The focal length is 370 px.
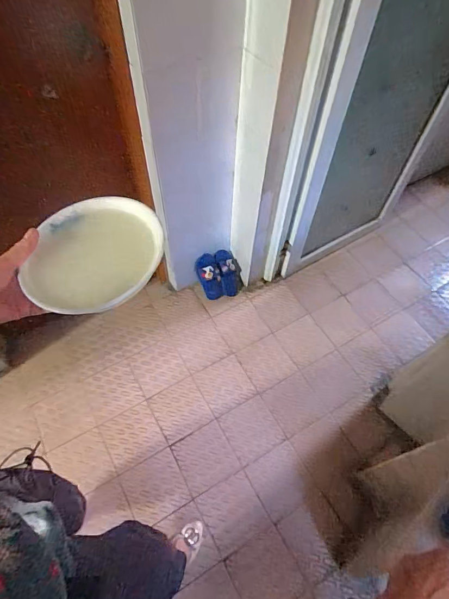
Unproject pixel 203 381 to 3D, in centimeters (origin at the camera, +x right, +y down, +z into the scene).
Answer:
(-8.5, 32.7, 147.0)

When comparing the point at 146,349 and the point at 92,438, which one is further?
the point at 146,349

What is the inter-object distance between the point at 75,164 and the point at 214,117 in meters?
0.444

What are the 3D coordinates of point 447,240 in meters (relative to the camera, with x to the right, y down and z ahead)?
(1.118, -0.295, 1.852)

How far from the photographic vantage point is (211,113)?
109.0 centimetres

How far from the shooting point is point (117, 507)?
1.245 metres

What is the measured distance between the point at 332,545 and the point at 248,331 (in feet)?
2.608

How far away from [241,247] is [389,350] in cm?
75.1

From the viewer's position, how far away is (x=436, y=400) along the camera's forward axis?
1354 mm

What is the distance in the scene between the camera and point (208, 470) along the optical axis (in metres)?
1.314

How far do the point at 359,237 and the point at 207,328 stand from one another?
2.849 feet

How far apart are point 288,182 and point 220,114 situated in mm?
377

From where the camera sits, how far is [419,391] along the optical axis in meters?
1.399

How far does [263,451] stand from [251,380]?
267mm

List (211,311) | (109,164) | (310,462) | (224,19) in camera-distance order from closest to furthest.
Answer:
(224,19) < (109,164) < (310,462) < (211,311)

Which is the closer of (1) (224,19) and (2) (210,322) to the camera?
(1) (224,19)

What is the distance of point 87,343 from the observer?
1.555m

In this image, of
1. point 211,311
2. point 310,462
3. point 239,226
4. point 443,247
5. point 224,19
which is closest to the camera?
point 224,19

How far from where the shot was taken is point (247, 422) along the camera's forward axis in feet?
4.633

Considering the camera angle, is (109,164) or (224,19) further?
(109,164)

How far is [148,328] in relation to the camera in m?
1.579

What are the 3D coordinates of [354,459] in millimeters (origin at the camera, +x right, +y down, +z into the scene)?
(464, 569, 1317)

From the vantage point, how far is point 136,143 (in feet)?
3.563
